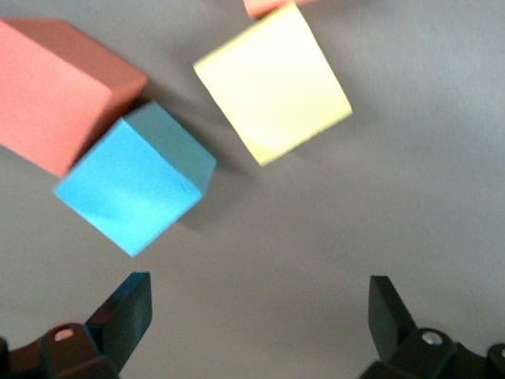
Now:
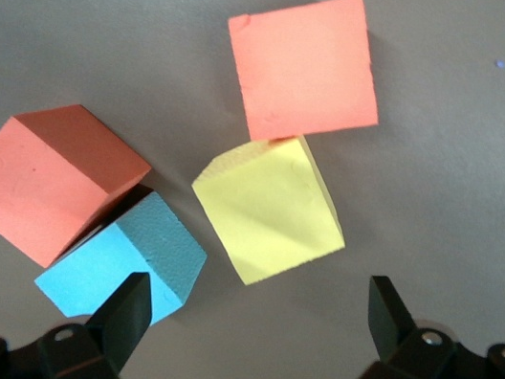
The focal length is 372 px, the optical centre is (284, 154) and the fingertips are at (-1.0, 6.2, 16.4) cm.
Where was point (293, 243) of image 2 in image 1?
[301, 115]
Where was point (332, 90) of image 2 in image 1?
out of view
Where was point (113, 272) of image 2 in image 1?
[130, 173]
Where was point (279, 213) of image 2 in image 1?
[283, 85]
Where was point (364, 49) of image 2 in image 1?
out of view
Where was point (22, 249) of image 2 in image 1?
[34, 160]
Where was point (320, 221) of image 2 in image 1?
[325, 89]
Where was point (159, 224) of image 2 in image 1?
[165, 129]
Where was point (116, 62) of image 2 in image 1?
out of view
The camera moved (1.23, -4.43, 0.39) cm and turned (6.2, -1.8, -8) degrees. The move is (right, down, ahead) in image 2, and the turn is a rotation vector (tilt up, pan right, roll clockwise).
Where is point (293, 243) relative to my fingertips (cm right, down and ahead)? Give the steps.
Match in image 1: (301, 115)
Lens distortion: small
With the camera's turn undone = (301, 115) rotated by (-6.2, 1.8, 8) degrees = (315, 159)
Disparity in y = 159 - 243 = -84 px
Pixels from centre = 159 - 154 = 5 px
Depth = (focal length * move down - pixels from centre * move ahead) / disparity = (372 * (-4.43) - 5 * 0.39) / (-84) = (-1647.96 - 1.95) / (-84) = -1649.91 / (-84) = 19.6 cm
Right of the camera = (x - centre x) * depth / focal length = (293 - 284) * 19.6 / 372 = 0.5 cm
Down from the camera = (y - centre y) * depth / focal length = (243 - 154) * 19.6 / 372 = 4.7 cm
Offset = (right, down, depth) - fingertips = (0.5, 4.7, 19.6) - (-1.0, 6.2, 16.4) = (1.5, -1.5, 3.2) cm
Between the fingers? no
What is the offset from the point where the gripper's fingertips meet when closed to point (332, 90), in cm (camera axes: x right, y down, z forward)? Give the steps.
Match in image 1: out of view, so can't triangulate
Depth by eye: about 17.4 cm
Right of the camera = (x - centre x) * depth / focal length = (332 - 284) * 17.4 / 372 = 2.2 cm
Down from the camera = (y - centre y) * depth / focal length = (90 - 154) * 17.4 / 372 = -3.0 cm
Offset = (right, down, depth) - fingertips = (2.2, -3.0, 17.4) - (-1.0, 6.2, 16.4) = (3.2, -9.2, 1.0) cm
Between the fingers? no
